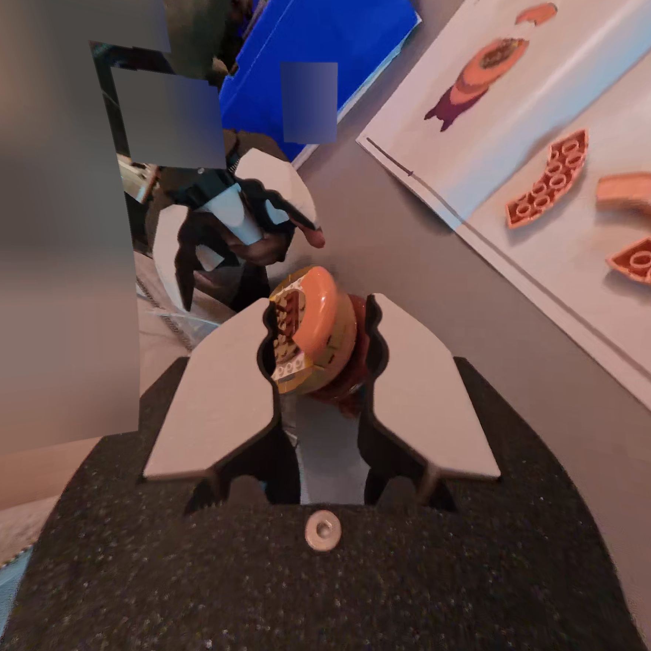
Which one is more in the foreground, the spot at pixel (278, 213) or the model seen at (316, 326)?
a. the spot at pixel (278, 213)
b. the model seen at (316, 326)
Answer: b
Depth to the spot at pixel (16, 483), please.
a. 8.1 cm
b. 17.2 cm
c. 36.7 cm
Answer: b
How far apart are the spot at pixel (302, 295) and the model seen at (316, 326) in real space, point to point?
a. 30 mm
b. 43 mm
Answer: a
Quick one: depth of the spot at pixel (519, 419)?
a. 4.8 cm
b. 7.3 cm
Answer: b
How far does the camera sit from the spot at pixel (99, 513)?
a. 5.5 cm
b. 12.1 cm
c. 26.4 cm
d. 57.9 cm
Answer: a
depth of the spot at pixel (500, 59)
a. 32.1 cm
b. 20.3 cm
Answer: b
